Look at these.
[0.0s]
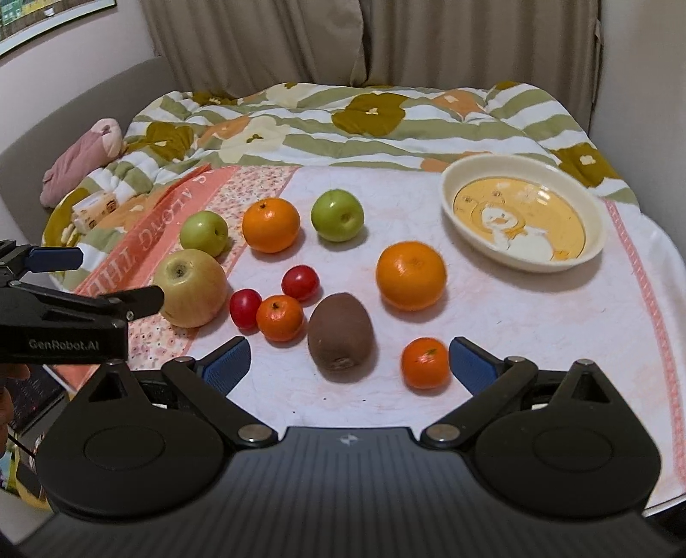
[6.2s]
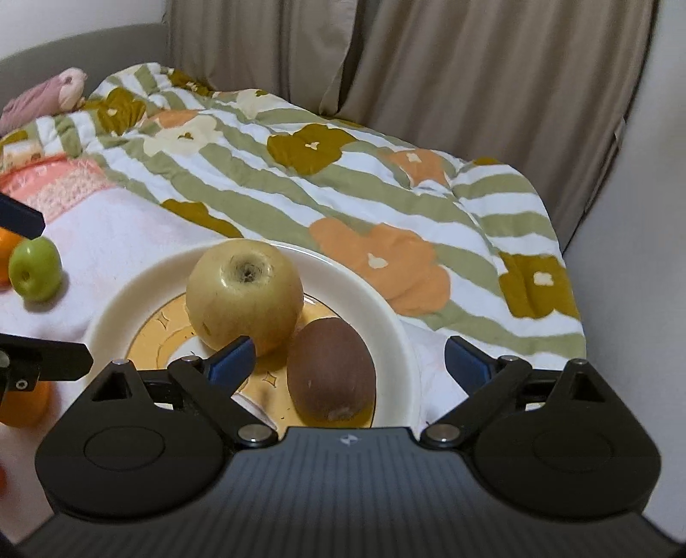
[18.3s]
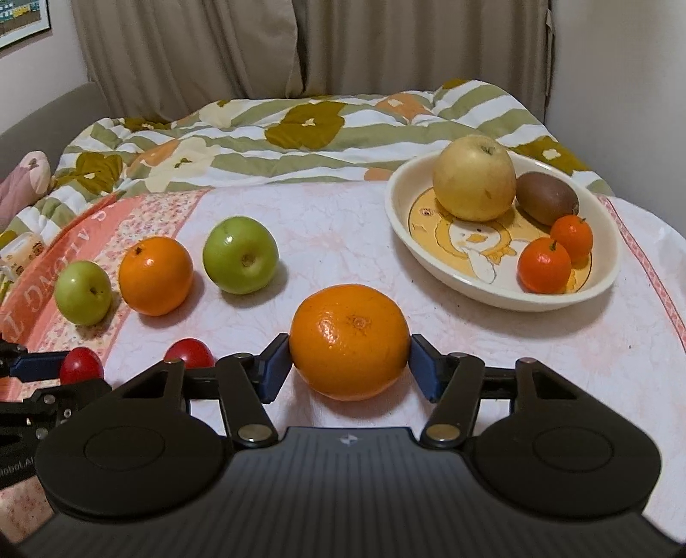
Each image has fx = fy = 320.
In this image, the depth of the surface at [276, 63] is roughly one thousand three millimetres.
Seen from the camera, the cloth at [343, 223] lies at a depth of two hundred seventy-one millimetres.
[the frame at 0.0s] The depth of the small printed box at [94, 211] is seven hundred eleven millimetres.
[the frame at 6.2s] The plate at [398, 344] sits one hundred ninety-one millimetres from the camera.
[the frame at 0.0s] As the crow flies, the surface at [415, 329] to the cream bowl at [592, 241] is two hundred twenty-one millimetres.
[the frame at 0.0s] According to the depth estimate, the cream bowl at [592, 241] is two hundred sixty-seven millimetres from the camera.
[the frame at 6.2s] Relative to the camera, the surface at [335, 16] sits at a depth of eight hundred thirty-seven millimetres.
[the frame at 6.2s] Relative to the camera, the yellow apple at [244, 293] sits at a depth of one hundred sixty-one millimetres.
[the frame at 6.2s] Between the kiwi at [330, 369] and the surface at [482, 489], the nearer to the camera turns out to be the surface at [482, 489].
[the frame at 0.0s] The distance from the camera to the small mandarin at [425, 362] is two hundred four millimetres.
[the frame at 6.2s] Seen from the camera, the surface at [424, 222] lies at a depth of six hundred sixty-nine millimetres.
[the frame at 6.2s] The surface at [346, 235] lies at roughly six hundred fourteen millimetres from the camera.
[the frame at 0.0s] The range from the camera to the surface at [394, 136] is eight hundred eighty millimetres.
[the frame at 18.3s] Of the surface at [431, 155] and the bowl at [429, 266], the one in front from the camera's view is the bowl at [429, 266].
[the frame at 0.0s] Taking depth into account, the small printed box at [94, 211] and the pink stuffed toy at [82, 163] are two hundred eighty-nine millimetres apart.
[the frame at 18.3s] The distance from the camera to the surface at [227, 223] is two hundred five millimetres.
